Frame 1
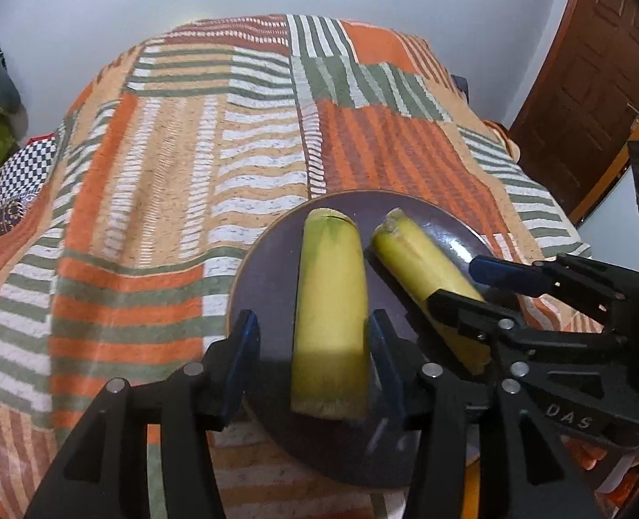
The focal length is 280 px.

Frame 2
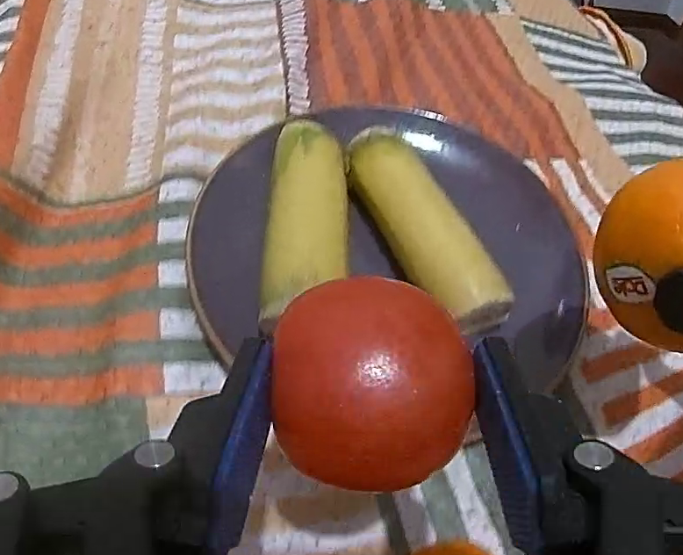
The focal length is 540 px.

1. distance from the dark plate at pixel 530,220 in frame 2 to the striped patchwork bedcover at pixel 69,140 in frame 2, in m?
About 0.266 m.
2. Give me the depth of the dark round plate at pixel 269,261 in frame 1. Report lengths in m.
About 0.160 m.
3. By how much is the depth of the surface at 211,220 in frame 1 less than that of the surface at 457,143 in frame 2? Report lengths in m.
0.117 m.
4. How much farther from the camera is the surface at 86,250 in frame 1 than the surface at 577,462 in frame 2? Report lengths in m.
0.053 m.
